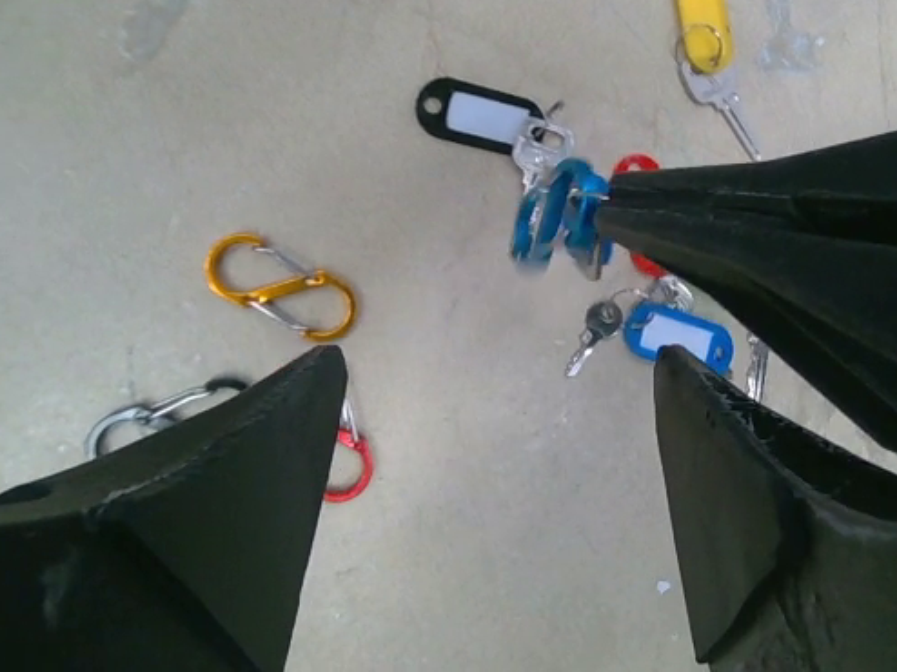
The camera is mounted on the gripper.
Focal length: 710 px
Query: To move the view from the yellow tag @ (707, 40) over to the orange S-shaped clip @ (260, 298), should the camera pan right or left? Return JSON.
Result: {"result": "left"}
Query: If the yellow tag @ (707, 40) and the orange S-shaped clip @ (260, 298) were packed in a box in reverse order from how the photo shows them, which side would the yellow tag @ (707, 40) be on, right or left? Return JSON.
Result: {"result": "left"}
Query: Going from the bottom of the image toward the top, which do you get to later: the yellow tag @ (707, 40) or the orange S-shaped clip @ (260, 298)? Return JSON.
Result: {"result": "the yellow tag"}
